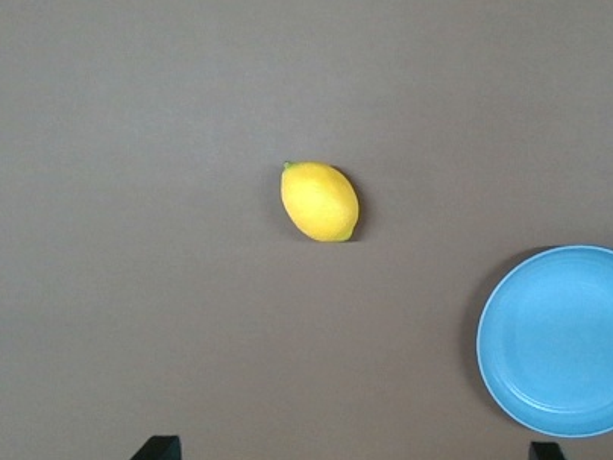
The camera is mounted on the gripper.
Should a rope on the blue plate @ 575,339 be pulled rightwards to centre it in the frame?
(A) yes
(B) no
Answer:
B
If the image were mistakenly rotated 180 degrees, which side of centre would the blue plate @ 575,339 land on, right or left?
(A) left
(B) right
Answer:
A
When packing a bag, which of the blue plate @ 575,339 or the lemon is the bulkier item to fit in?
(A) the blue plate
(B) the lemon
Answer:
A
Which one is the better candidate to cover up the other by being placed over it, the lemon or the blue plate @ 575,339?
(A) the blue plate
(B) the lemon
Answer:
A
